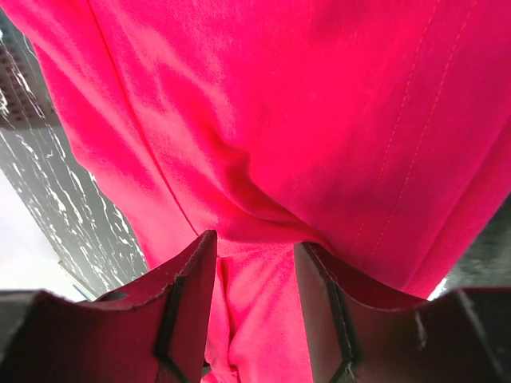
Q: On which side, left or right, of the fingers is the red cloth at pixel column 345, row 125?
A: right
